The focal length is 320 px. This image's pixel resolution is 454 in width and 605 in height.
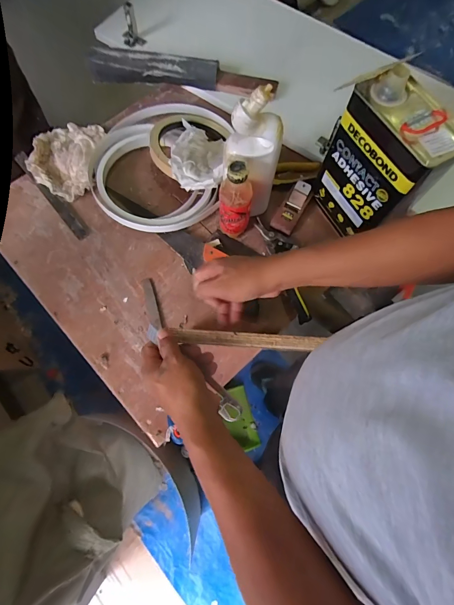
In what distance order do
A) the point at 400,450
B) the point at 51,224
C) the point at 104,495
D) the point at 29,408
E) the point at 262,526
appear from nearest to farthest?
the point at 400,450, the point at 262,526, the point at 51,224, the point at 104,495, the point at 29,408

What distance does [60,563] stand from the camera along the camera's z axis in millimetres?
717

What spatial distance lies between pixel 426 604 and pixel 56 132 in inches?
35.05

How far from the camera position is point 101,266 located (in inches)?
24.81

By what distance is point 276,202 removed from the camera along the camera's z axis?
677mm

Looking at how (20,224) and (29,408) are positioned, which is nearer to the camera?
(20,224)

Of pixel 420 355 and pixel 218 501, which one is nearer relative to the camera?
pixel 420 355

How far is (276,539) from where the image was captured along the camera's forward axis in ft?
0.943

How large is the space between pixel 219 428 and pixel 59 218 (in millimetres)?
534

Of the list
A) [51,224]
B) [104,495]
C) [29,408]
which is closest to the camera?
[51,224]

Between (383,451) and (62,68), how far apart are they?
181.8 centimetres

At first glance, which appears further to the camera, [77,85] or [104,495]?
[77,85]

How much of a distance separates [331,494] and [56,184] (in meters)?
0.711

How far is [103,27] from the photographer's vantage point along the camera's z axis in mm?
794

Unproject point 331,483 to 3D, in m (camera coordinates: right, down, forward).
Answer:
(0.085, 0.147, 0.264)

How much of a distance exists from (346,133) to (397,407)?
44.2 cm

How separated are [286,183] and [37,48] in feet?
4.488

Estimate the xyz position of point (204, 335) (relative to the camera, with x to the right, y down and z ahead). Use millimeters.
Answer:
(-30, 45, 447)

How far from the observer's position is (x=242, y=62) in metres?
0.933

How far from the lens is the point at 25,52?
133.8 cm

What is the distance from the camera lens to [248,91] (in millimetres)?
722

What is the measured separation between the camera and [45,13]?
1.230m

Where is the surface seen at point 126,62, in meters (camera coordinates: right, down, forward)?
(-0.230, -0.550, 0.744)
